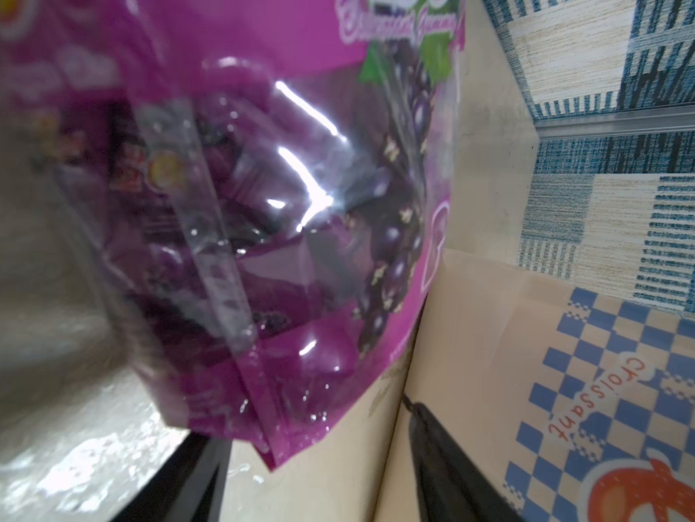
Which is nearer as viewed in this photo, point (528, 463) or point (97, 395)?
point (97, 395)

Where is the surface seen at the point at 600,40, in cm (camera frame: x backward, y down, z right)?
(-39.3, -25.9, 31.5)

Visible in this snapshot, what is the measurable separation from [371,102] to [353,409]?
7.64 inches

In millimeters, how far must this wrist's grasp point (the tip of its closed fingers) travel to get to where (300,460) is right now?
101

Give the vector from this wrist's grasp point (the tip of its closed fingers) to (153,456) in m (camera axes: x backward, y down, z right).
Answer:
(-0.006, 0.019, -0.061)

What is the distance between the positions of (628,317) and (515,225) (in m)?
0.432

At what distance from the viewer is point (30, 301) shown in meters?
0.068

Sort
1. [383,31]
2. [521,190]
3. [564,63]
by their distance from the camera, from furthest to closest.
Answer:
[521,190], [564,63], [383,31]

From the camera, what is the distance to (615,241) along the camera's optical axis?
1.986ft

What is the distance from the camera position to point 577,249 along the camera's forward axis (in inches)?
25.17

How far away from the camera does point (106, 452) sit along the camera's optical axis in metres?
0.089

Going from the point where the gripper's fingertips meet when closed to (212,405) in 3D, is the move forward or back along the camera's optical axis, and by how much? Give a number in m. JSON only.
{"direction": "back", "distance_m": 0.026}

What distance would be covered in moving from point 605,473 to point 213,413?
0.221m

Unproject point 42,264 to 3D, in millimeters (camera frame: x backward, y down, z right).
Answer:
(-68, 1, -80)

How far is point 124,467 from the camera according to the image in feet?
0.309

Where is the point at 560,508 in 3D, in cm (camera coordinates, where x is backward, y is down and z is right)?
(-18.6, 13.3, 12.2)

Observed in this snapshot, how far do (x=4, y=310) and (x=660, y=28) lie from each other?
60.0cm

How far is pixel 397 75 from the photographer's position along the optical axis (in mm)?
77

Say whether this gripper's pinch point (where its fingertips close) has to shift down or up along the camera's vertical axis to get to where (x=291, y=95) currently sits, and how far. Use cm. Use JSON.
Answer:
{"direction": "up", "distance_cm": 7.9}

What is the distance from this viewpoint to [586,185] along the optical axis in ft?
2.061

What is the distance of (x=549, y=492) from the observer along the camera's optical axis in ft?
0.627

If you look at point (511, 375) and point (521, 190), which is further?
point (521, 190)

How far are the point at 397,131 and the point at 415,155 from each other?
0.011 meters

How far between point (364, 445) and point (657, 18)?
52.4 centimetres

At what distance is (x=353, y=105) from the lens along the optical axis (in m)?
0.067

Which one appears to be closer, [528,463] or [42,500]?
[42,500]

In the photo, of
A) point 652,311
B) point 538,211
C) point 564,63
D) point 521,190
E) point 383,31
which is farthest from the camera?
point 538,211
